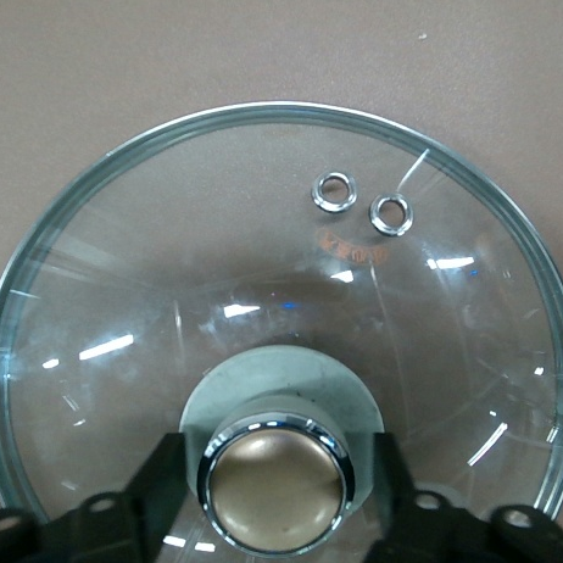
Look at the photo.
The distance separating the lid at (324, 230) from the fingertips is 8.4 cm.
